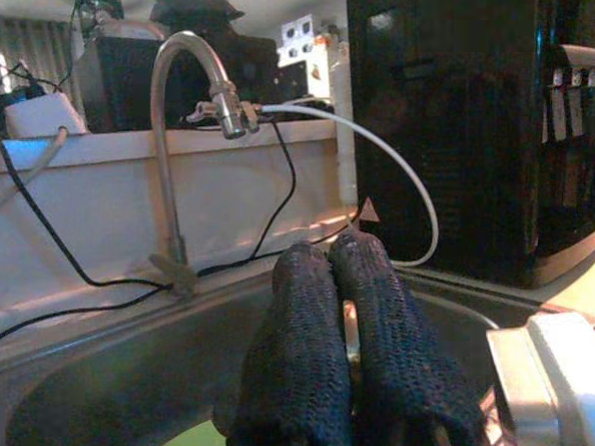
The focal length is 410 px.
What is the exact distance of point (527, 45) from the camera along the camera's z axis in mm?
454

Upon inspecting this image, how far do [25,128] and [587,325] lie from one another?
1.710 ft

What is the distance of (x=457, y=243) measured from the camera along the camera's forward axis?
1.867 ft

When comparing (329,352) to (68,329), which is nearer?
(329,352)

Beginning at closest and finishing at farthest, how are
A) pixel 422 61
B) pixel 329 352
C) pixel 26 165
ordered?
pixel 329 352, pixel 26 165, pixel 422 61

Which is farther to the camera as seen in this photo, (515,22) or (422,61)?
(422,61)

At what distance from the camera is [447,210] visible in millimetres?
569

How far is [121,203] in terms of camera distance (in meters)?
0.53

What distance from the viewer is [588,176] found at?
62.8 cm

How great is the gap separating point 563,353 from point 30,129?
1.695 ft

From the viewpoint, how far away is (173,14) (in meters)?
0.69

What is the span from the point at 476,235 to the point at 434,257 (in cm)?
7.3

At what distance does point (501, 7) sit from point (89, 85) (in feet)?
1.94

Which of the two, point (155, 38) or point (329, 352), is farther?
point (155, 38)

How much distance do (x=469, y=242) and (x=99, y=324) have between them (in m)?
0.50

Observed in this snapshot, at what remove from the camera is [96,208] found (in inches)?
20.16

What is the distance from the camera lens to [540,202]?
50.4 centimetres

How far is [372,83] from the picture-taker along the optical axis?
617mm

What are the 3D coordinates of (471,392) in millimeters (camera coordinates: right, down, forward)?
(26, 25, 60)

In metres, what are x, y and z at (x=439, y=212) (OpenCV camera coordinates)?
(0.203, -0.013, 0.578)

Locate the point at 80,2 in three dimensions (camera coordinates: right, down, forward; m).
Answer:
(-0.371, -0.377, 0.692)

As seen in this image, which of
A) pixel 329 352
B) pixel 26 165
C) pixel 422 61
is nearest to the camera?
pixel 329 352

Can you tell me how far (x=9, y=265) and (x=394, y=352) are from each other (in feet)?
1.74
